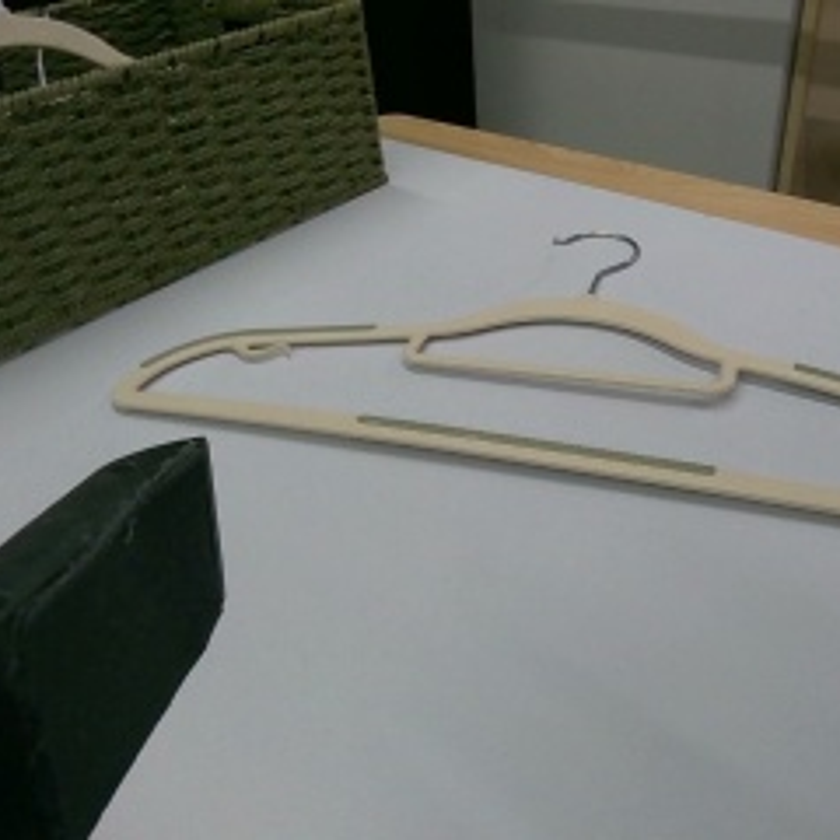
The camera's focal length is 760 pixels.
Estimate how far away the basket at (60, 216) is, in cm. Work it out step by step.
Physical span ≈ 11.7 cm
Edges: (1, 90), (103, 308)
Span in the image = √((103 - 1)² + (308 - 90)²) = 241 px
Distance = focal length · physical span / span in the image = 760 · 11.7 / 241 = 36.9 cm
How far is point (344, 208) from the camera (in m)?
0.525
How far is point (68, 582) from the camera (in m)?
0.062
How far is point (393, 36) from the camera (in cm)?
152.5
